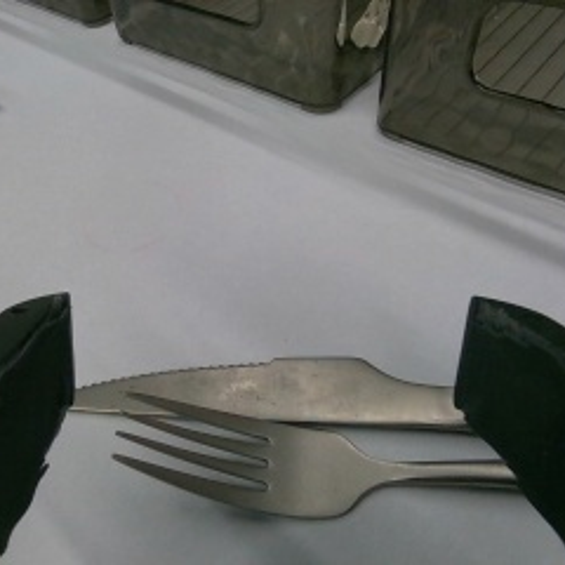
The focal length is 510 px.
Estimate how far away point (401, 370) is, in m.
0.144
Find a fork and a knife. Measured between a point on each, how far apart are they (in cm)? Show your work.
Fork: at (309, 474), depth ≈ 12.9 cm
Knife: at (326, 391), depth ≈ 14.2 cm
Difference in the image plane ≈ 1.9 cm
Depth difference = 14.2 − 12.9 = 1.3 cm
Distance = √(difference in the image plane² + depth difference²) = √(1.9² + 1.3²) = 2.3 cm
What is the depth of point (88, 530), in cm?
12.8
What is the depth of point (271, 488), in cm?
12.8
